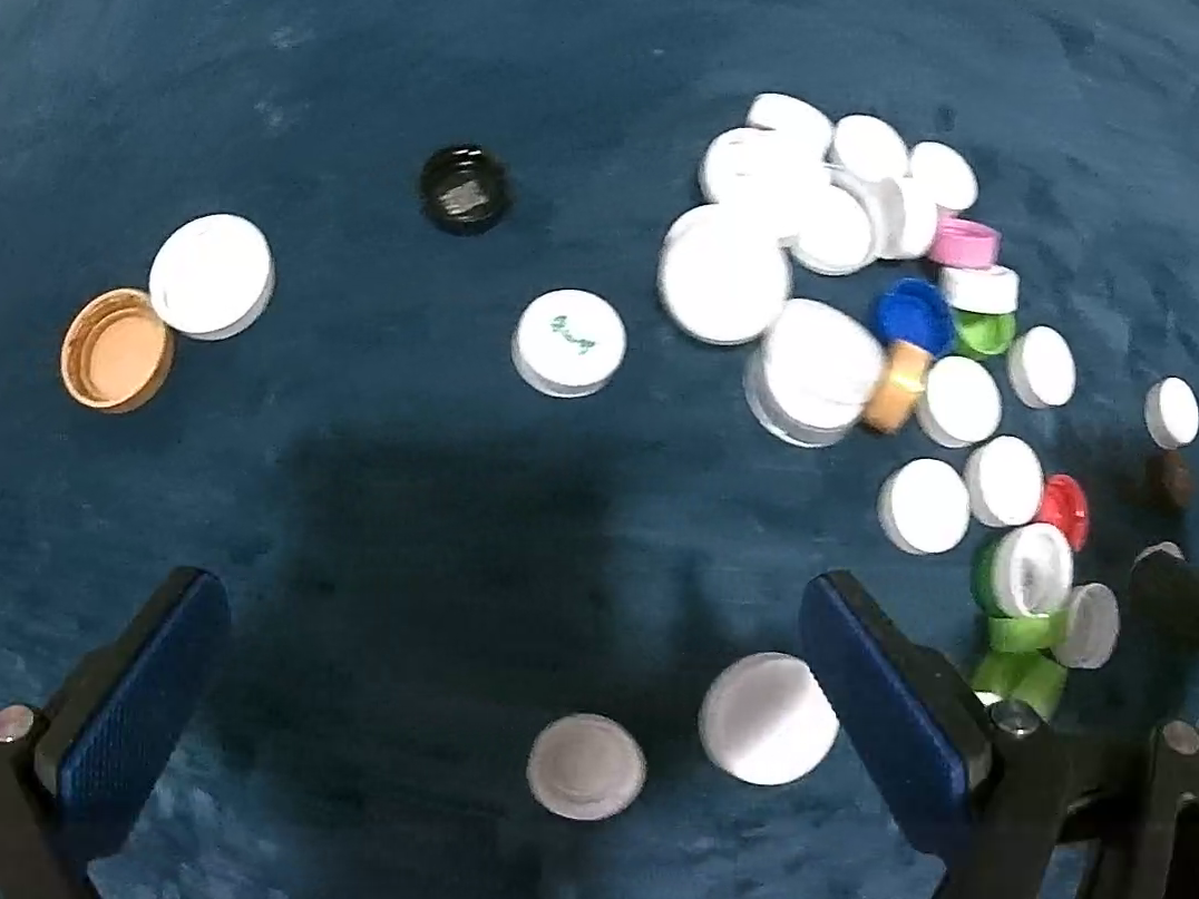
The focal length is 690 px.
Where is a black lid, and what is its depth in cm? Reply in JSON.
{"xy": [465, 188], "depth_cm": 20.3}
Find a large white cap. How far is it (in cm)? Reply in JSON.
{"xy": [569, 339], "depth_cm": 18.9}
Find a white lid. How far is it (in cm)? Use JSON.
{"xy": [768, 721], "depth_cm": 16.1}
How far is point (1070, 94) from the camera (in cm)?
23.4
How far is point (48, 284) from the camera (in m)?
0.193
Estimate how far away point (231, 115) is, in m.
0.214
